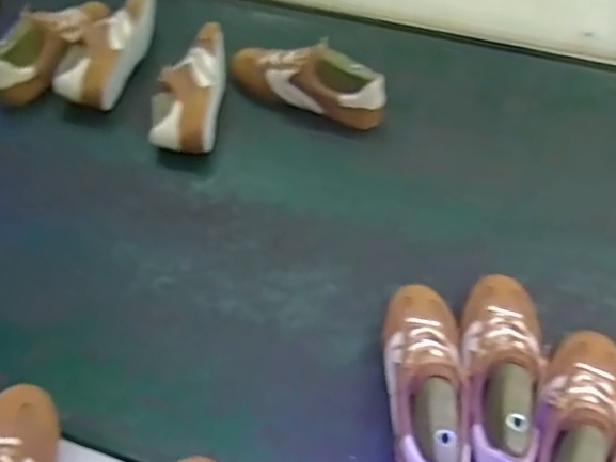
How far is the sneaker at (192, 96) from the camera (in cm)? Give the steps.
Opposite edges: (207, 22), (181, 152)
True size parallel to the image plane ≈ 19.6 cm
Size in the image = sqrt((207 - 181)^2 + (152 - 22)^2) = 133 px
Focal length ≈ 620 px
Distance from the camera = focal length * true size / size in the image = 620 * 19.6 / 133 = 91.4 cm
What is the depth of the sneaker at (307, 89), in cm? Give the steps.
Opposite edges: (233, 55), (386, 104)
True size parallel to the image plane ≈ 24.0 cm
Size in the image = sqrt((386 - 233)^2 + (104 - 55)^2) = 161 px
Distance from the camera = focal length * true size / size in the image = 620 * 24.0 / 161 = 92.4 cm
